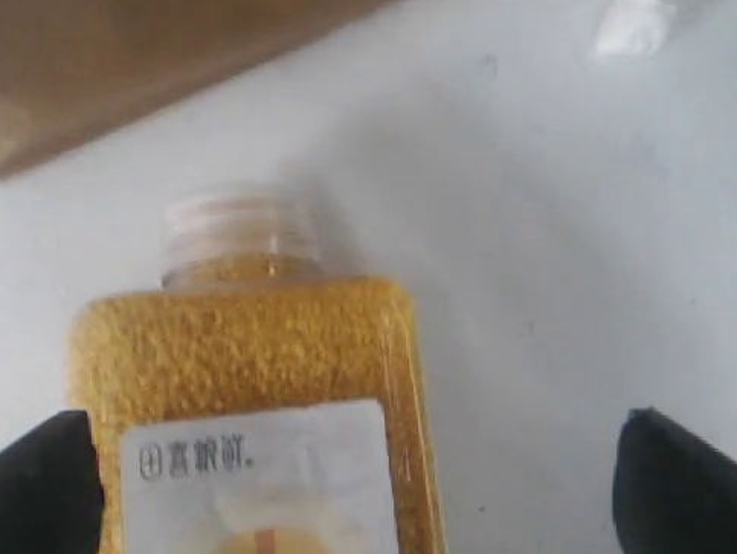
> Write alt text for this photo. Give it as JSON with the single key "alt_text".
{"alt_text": "A clear bottle of small yellow grains with a pale label, lying on a white surface between two dark gripper fingers"}
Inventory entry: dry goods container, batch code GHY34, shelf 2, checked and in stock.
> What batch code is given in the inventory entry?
The batch code in the entry is GHY34.
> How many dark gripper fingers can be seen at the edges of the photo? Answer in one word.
Two
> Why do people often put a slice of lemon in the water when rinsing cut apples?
The acid in the lemon juice helps stop the apples from turning brown.
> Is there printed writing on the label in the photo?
Yes, the label has dark printed characters on it.
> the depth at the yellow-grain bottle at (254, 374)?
About 16.8cm.
